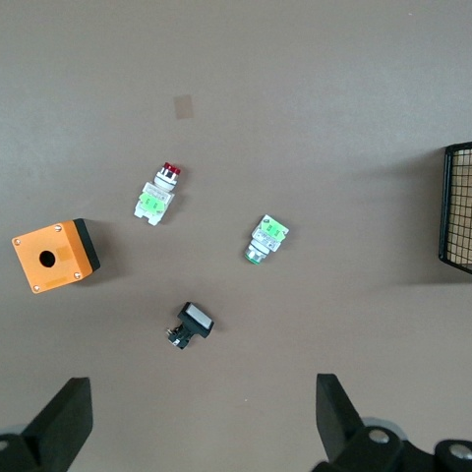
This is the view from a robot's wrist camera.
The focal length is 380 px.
To face the orange box seen at (57,256) head-on, the arm should shift in its camera frame up.
Measured sideways from the fingers, the position of the orange box seen at (57,256) is 21.0 cm left.
Depth-wise, along the approach, the orange box seen at (57,256) lies in front of the fingers by 32.0 cm.
